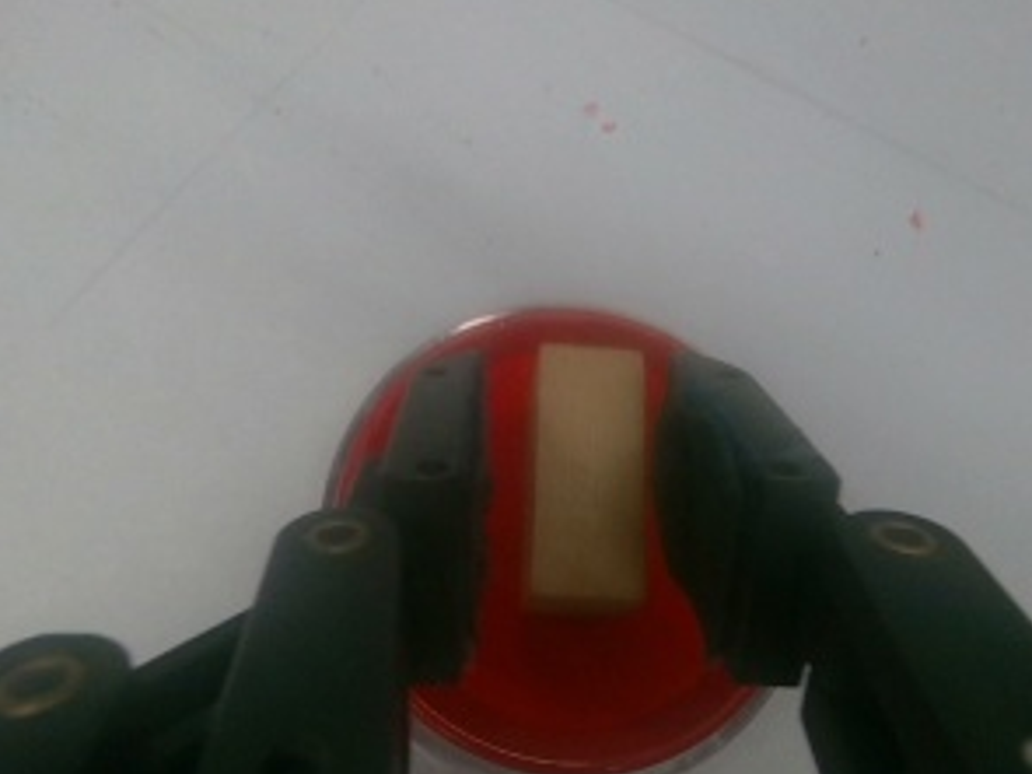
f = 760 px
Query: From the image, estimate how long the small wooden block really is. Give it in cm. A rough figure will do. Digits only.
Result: 3
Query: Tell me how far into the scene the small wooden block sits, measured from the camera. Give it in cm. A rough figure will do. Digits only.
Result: 9
